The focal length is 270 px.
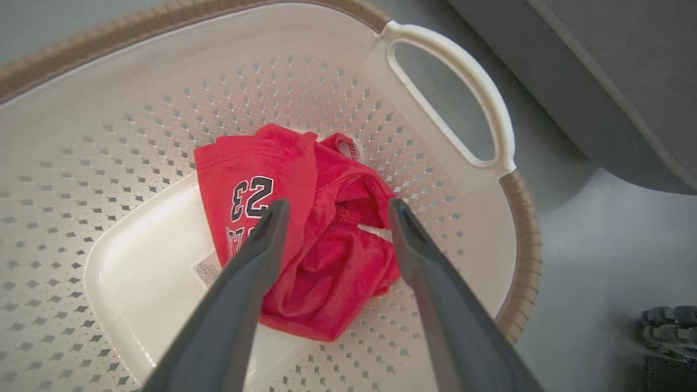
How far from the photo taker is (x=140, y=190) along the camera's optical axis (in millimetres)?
207

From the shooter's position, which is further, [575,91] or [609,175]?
[609,175]

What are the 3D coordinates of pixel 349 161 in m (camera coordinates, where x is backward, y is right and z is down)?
(-0.190, 0.002, -0.019)

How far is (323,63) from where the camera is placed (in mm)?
177

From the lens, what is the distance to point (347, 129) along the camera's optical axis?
212mm

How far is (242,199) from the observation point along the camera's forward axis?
7.07 inches

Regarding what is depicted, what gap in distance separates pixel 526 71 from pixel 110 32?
0.373 metres

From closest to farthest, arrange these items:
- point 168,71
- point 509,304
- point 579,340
point 509,304 → point 168,71 → point 579,340

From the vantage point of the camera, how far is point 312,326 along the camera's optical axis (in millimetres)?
175

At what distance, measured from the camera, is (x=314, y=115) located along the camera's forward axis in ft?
0.729

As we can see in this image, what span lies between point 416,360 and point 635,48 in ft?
0.997

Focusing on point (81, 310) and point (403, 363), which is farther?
point (81, 310)

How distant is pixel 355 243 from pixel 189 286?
0.153 metres

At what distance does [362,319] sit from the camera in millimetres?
202

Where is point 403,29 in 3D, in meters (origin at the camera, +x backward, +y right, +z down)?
(-0.136, 0.029, -0.082)

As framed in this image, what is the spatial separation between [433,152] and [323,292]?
0.118 m

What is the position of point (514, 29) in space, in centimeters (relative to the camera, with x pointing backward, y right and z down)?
(-27.8, 18.1, -17.1)

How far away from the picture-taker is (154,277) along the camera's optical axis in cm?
21.9

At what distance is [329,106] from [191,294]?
195mm

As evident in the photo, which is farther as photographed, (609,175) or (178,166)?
(609,175)

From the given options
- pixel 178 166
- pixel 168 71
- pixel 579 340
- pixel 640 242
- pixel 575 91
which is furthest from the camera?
pixel 640 242

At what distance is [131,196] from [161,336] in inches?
4.56

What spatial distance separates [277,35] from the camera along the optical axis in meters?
0.164
